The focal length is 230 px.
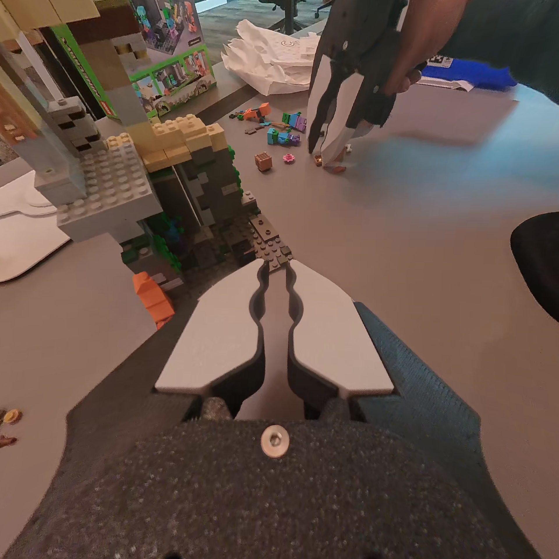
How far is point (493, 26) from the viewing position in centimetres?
21.1

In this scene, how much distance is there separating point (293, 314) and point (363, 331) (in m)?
0.037

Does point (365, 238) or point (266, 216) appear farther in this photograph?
point (266, 216)

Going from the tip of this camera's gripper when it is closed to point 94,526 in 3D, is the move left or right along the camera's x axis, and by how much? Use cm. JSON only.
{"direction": "left", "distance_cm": 2.9}

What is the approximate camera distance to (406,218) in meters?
0.240

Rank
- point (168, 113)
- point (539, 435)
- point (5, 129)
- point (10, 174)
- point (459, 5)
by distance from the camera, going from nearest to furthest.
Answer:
point (5, 129) → point (539, 435) → point (459, 5) → point (10, 174) → point (168, 113)

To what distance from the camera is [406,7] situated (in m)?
0.184

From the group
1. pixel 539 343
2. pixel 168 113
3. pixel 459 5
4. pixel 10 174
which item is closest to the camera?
pixel 539 343

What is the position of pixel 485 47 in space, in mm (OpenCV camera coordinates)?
(197, -222, 225)

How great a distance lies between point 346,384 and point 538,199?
0.328 m

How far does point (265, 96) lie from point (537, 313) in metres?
0.484

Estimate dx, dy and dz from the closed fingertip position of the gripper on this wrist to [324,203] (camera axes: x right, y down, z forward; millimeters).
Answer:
(51, -74, 116)

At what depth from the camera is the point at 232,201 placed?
23.3 cm

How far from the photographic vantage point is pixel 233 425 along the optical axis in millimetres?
51

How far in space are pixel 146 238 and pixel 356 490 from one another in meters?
0.151

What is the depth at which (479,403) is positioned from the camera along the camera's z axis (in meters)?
0.150

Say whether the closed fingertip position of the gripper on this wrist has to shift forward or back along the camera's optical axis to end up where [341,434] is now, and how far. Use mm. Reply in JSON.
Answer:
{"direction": "back", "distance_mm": 93}

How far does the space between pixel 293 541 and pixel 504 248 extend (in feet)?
0.912

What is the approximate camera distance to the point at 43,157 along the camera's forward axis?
0.120 metres

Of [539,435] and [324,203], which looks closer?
[539,435]

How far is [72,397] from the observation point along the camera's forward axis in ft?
0.540

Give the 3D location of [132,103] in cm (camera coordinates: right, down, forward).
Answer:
(-9.2, -10.9, 14.6)

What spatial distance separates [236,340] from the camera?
77 mm

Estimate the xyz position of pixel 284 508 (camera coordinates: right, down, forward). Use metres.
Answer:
(0.001, 0.039, 0.040)

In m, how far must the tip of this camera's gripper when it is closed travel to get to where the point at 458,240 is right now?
0.189

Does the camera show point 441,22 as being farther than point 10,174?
No

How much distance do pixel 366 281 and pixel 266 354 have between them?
4.14 inches
